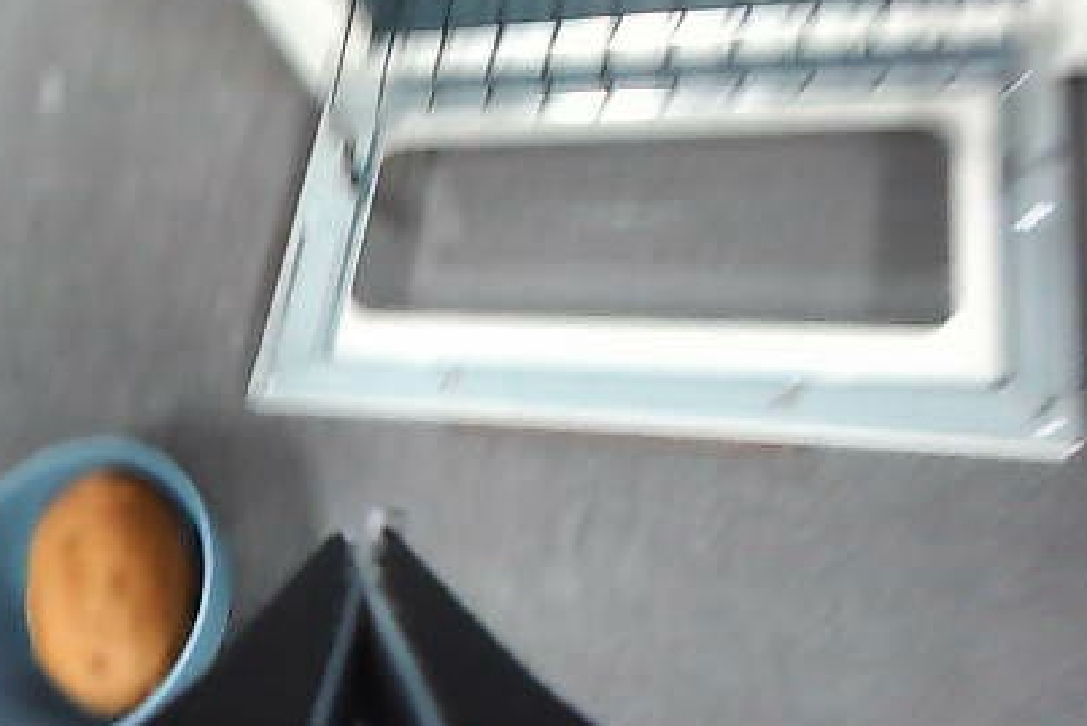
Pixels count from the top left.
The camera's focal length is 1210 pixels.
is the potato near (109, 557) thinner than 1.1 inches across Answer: nope
